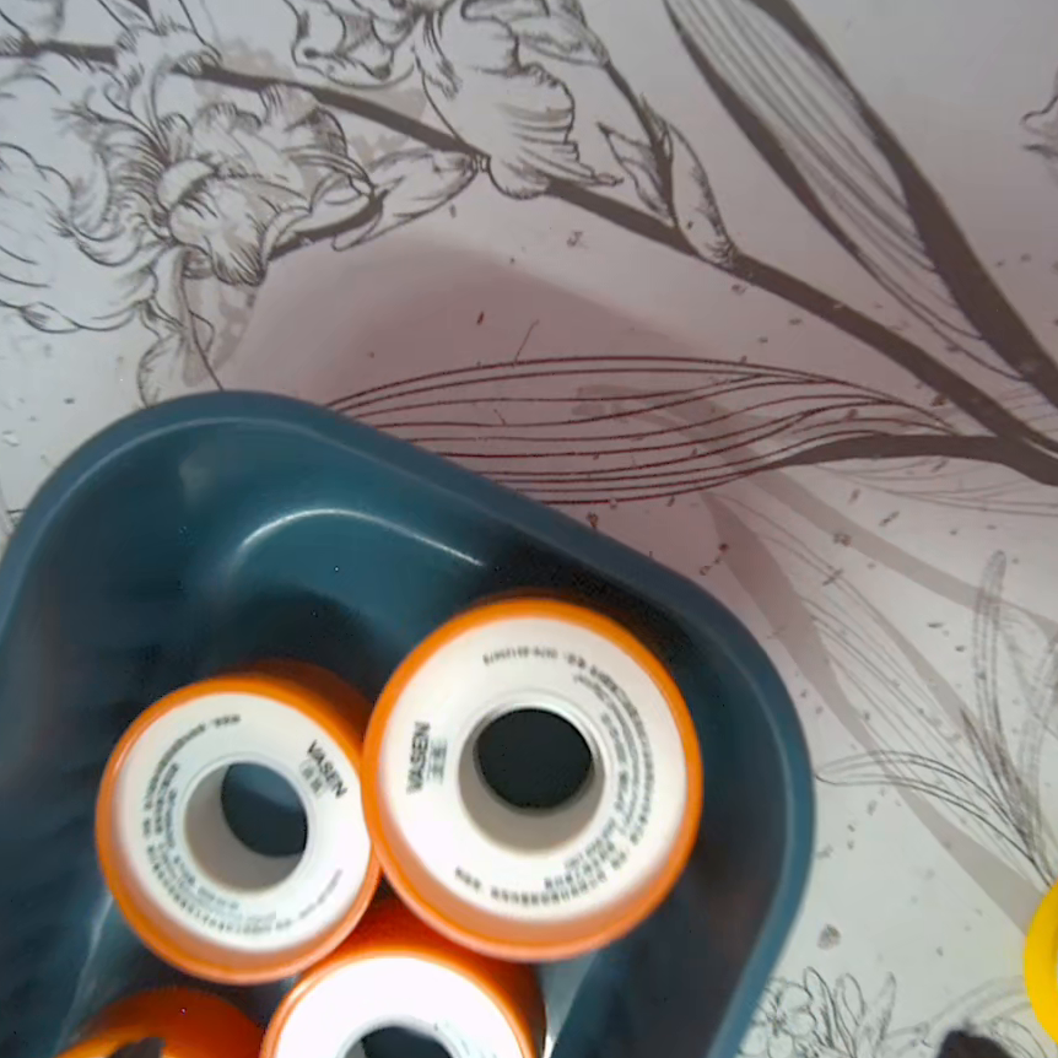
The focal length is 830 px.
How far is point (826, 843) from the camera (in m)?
0.225
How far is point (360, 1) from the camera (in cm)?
21.0
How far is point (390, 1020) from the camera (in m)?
0.185
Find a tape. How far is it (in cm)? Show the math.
Pixel: (534, 883)
Opposite edges: (526, 598), (543, 960)
Apparent size = √((543 − 526)² + (960 − 598)²) = 362 px
True size ≈ 7.2 cm
Distance from the camera = focal length × true size ÷ apparent size = 830 × 7.2 ÷ 362 = 16.5 cm
